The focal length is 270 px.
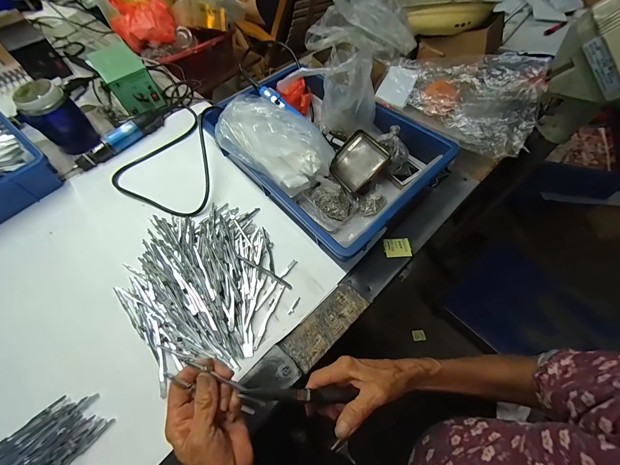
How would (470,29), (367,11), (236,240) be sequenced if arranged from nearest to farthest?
(236,240), (470,29), (367,11)

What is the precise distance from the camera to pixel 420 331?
1.058 meters

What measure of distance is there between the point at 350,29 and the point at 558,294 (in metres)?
1.091

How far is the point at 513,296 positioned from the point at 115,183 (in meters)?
1.223

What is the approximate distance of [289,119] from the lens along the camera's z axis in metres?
0.464

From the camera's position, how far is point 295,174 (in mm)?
490

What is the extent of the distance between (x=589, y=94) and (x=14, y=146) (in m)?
1.070

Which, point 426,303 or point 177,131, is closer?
point 177,131

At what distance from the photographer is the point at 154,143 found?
63.8 centimetres

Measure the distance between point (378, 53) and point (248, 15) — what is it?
94.3 centimetres

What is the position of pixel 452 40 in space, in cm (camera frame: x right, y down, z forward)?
(34.5, -46.6, 66.4)

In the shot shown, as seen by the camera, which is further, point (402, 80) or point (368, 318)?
point (368, 318)

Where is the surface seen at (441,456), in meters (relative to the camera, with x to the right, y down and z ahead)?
(0.140, 0.240, 0.290)

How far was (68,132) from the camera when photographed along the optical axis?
0.588 m

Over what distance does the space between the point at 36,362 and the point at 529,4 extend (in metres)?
1.703

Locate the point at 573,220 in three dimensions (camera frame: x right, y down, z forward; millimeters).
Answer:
(1018, -46, 1057)

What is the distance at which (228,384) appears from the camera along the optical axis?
272 mm

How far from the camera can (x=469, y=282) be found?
3.391 feet

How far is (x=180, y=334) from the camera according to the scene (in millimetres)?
401

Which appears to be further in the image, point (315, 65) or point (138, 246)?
point (315, 65)

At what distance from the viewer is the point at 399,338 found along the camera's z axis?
1055 mm

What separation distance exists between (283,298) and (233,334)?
0.294 ft

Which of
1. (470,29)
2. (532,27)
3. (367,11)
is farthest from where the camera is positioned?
(532,27)
